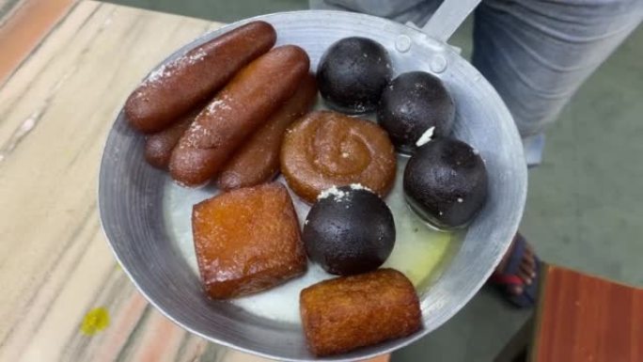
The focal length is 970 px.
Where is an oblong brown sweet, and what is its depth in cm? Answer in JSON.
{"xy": [195, 76], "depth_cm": 53.9}
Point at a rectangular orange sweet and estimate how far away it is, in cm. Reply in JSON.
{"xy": [358, 311], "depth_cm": 48.1}
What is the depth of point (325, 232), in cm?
49.0
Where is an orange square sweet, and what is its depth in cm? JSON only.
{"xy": [247, 241], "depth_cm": 50.5}
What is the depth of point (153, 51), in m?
0.737
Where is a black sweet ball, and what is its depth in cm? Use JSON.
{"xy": [349, 230], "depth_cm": 48.5}
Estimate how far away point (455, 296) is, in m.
0.489
